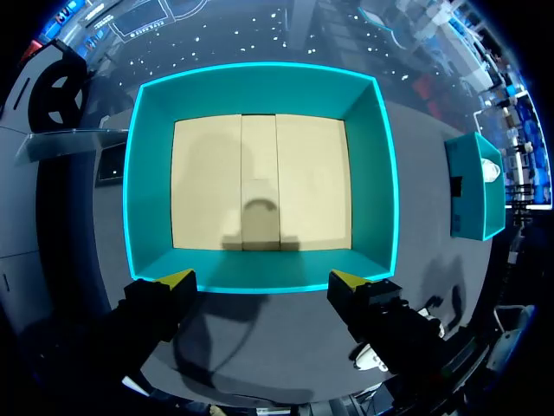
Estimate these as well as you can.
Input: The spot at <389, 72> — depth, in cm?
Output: 34.4 cm
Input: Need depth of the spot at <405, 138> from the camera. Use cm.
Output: 34.5 cm
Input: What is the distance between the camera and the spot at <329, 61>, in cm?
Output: 33.9 cm
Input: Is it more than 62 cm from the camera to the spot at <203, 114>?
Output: no
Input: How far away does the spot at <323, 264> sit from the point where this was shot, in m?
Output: 0.261 m
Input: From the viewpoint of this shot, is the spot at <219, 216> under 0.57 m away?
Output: yes
